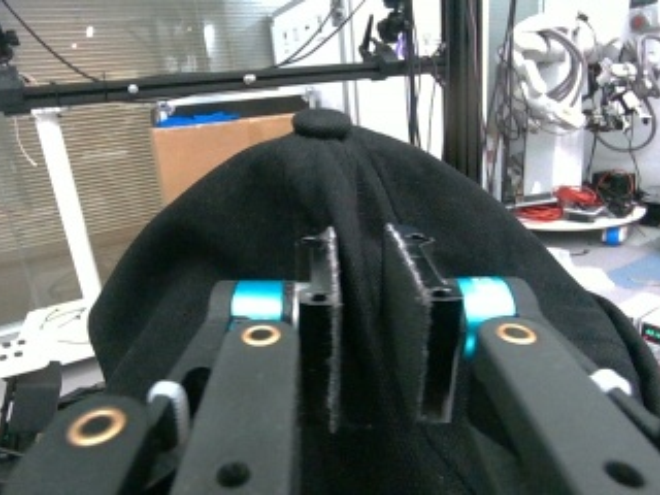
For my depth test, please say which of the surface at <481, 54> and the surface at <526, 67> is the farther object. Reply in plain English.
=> The surface at <526, 67>, I'd say.
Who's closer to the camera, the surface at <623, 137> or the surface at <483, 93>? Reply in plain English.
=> The surface at <483, 93> is the nearer one.
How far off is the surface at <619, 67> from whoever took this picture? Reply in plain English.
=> 2.6 meters from the camera.
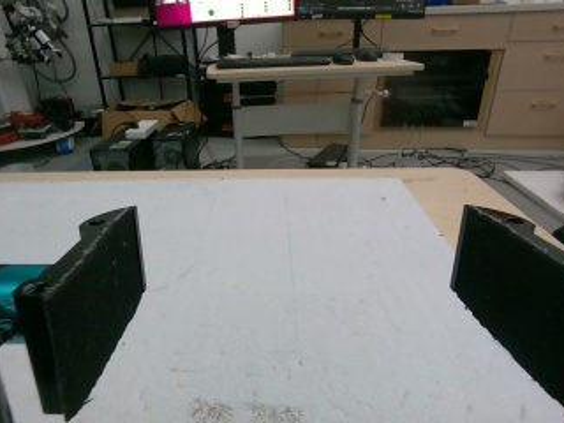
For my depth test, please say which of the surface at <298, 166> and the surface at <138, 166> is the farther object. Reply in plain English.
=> The surface at <298, 166>, I'd say.
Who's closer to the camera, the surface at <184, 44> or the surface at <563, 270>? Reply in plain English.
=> The surface at <563, 270> is the nearer one.
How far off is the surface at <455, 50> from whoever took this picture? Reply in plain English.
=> 2.4 meters from the camera.
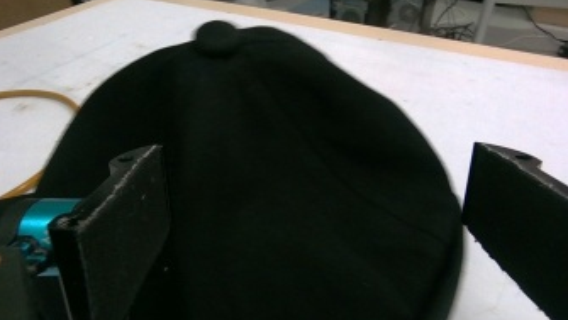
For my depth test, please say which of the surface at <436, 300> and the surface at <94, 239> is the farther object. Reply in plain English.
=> The surface at <436, 300>, I'd say.
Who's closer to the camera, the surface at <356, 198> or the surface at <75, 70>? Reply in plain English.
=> The surface at <356, 198> is the nearer one.
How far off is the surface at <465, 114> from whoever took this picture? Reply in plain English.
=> 0.3 meters from the camera.
